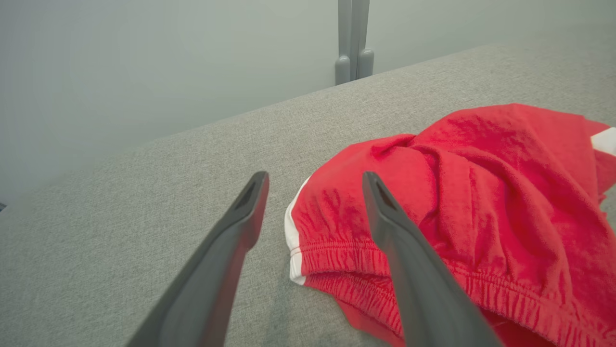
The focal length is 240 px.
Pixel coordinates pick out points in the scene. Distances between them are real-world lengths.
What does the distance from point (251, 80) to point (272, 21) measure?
13.6 centimetres

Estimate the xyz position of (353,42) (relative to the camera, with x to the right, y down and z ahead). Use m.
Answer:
(0.110, -0.292, 0.552)

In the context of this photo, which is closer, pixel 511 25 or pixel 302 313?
pixel 302 313

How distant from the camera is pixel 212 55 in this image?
1.586 feet

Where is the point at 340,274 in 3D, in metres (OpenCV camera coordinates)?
(0.023, 0.076, 0.163)

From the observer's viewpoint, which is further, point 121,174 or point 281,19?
point 281,19

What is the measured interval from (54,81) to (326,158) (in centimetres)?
56.6

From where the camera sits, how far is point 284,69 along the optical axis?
1.813ft

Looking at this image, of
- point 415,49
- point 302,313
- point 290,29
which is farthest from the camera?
point 415,49

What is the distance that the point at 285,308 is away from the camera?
165mm

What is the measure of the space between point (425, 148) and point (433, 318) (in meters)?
0.139

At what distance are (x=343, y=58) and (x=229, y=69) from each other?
27.2 centimetres

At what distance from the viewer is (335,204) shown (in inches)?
6.28

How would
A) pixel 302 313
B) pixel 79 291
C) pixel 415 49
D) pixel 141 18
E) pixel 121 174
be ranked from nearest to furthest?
pixel 302 313, pixel 79 291, pixel 121 174, pixel 141 18, pixel 415 49

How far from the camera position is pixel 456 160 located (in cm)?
15.5

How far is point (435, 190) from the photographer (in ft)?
0.497

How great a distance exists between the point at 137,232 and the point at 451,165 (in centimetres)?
26.6

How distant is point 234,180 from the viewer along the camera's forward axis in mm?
239

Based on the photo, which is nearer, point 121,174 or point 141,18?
point 121,174

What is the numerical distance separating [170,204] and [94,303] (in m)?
0.096

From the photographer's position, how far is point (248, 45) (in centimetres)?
49.1

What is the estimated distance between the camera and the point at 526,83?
297 millimetres

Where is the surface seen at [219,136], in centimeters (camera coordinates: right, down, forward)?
(-10.9, -3.7, 29.1)
